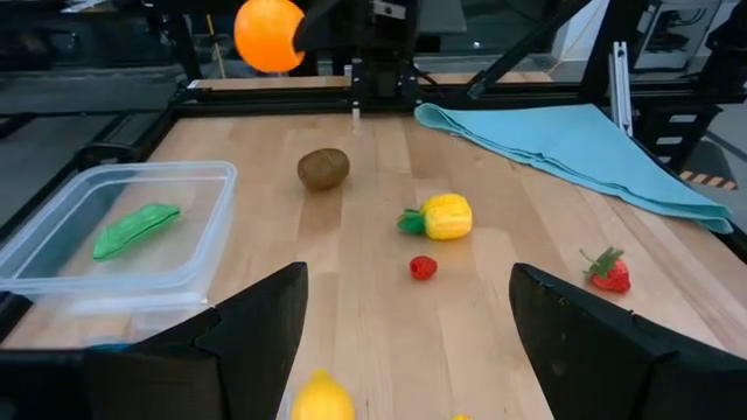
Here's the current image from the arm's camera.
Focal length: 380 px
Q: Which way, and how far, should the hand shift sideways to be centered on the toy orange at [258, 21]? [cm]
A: 9.3 cm left.
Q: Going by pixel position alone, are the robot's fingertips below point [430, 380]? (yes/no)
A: No.
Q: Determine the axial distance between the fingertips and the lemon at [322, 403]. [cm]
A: Approximately 8.8 cm.
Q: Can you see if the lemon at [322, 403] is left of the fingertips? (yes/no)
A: Yes.
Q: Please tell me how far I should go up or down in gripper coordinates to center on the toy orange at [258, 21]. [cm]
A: 9.2 cm up.
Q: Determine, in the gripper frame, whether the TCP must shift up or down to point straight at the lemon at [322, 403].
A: Down.
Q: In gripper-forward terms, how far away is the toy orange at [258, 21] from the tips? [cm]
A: Approximately 19.3 cm.
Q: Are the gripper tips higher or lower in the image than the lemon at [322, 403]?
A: Higher.
